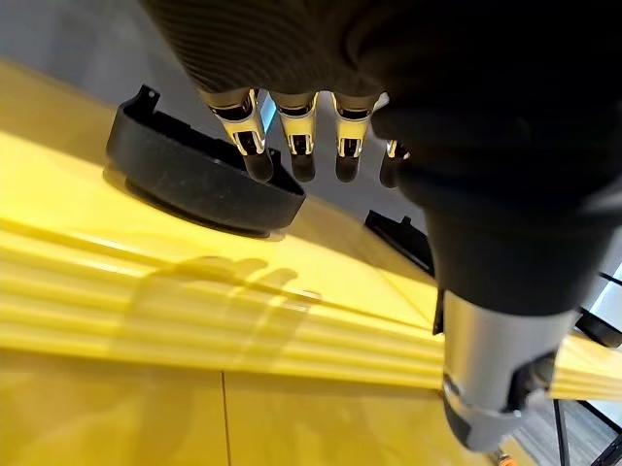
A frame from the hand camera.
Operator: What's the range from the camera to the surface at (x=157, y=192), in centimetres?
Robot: 18.6 centimetres
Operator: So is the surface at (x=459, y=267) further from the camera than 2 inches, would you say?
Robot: Yes
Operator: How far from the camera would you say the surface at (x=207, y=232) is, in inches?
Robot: 7.6 inches
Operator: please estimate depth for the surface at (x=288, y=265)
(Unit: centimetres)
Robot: 20.8 centimetres
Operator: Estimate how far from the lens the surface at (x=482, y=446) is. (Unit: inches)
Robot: 3.0 inches
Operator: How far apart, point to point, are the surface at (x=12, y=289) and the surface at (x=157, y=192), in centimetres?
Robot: 8.8 centimetres
